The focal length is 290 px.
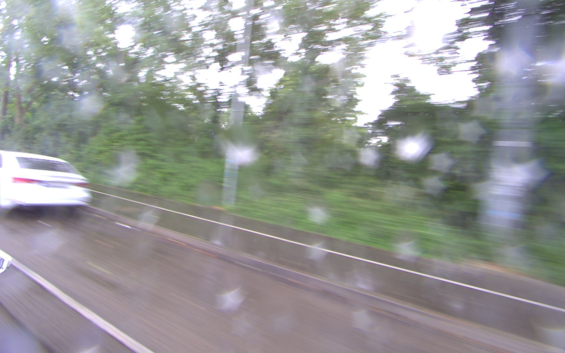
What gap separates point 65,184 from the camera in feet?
22.6

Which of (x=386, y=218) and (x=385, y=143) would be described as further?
(x=385, y=143)

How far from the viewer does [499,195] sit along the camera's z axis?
283 inches

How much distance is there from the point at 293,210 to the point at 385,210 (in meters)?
2.66

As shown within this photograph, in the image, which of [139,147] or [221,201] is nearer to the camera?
[221,201]

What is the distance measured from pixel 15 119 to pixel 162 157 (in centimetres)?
2211

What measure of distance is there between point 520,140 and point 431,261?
3.62 m

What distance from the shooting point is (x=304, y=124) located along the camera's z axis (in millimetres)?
9769

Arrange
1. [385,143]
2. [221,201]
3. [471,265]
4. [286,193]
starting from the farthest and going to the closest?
[385,143], [221,201], [286,193], [471,265]

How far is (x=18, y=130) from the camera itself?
22055mm

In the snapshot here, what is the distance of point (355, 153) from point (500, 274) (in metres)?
8.24

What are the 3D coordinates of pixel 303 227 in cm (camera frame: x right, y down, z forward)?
(59, 123, 852)

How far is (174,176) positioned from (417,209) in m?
9.91

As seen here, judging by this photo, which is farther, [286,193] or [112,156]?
[112,156]

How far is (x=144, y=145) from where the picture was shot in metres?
13.6

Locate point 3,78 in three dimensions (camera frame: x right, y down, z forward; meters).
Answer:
(-18.22, -6.58, 18.85)

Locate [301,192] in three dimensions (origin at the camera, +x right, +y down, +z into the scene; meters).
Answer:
(0.55, 0.24, 9.27)

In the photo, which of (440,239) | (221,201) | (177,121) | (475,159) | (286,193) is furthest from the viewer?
(177,121)

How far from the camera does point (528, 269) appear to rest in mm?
6175

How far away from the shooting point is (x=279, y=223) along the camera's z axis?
8.87m

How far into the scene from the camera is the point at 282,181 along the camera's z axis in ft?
34.5

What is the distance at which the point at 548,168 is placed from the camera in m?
6.93

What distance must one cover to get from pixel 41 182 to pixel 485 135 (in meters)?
10.3
